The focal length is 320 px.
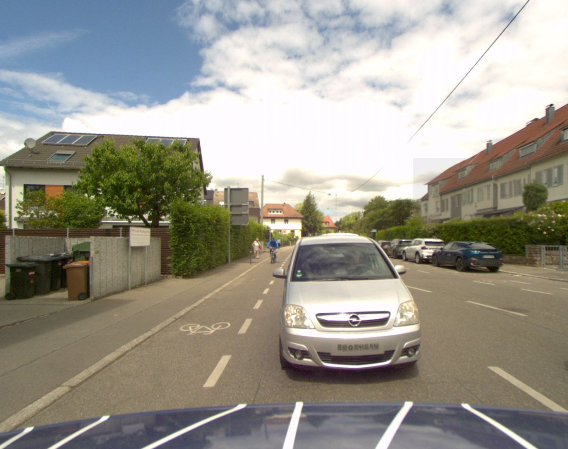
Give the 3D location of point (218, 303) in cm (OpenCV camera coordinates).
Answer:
(-175, 215, 873)

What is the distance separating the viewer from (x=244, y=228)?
23.6 m

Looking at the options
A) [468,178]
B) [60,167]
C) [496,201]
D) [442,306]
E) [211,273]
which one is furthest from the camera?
[468,178]

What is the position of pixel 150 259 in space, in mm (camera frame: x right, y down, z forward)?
(-4623, 1256, 11491)

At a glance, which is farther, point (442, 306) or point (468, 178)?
point (468, 178)

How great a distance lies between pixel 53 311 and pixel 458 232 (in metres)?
23.1

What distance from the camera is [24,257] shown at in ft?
31.0

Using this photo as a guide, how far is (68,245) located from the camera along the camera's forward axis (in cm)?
1238

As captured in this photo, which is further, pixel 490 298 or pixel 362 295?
pixel 490 298

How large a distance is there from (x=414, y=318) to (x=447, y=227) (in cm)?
2367

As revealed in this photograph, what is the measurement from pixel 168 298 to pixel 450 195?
43.9 meters

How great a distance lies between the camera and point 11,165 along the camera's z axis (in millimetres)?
23463

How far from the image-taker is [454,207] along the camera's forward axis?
4251 cm

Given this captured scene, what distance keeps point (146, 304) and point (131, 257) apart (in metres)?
2.32

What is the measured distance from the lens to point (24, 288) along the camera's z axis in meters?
8.41

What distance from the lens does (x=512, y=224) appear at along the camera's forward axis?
16.8m

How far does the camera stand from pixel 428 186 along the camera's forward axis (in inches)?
2983

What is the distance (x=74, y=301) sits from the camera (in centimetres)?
814

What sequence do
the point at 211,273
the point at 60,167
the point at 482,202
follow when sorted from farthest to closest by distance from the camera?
1. the point at 482,202
2. the point at 60,167
3. the point at 211,273

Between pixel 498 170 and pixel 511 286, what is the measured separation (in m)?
26.8

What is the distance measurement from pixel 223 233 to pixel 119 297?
777 centimetres

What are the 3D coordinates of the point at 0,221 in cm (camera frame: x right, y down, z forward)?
(-1284, -8, 1543)
